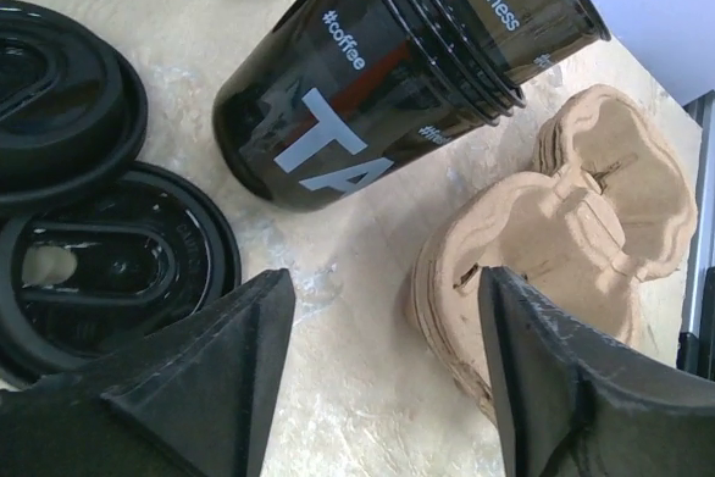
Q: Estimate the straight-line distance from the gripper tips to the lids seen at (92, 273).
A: About 10.5 centimetres
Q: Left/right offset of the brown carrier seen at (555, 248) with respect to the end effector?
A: Right 7.7 centimetres
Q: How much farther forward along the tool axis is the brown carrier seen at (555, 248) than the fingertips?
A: About 7.1 centimetres
